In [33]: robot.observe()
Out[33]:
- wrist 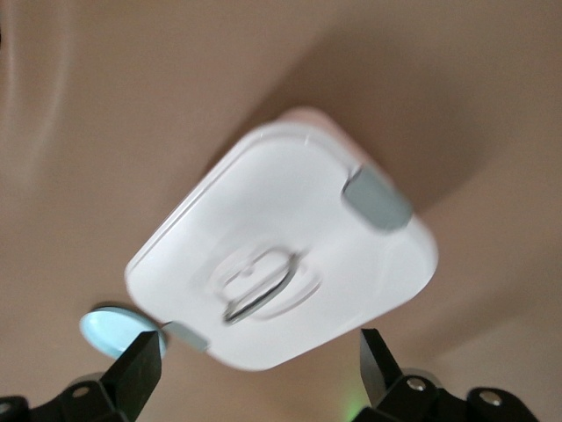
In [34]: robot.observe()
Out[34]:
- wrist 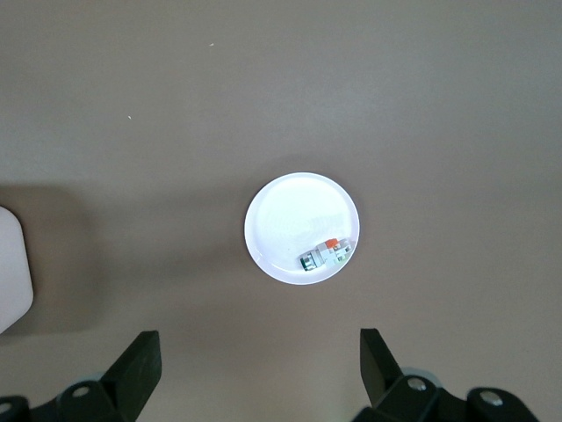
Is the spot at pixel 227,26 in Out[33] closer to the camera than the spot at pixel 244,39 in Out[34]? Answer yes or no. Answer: yes
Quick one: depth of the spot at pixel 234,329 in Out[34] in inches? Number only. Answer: 23.3
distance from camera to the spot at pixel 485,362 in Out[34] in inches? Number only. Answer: 24.3
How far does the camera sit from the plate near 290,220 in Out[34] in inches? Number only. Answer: 21.8
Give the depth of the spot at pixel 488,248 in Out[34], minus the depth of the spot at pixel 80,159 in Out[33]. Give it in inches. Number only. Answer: 3.0
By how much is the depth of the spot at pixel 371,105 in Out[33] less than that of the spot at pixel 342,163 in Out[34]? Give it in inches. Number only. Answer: 5.8
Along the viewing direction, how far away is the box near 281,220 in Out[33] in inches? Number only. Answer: 12.5
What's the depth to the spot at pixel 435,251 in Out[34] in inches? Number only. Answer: 22.6
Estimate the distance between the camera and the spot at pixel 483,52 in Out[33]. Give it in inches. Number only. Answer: 13.8
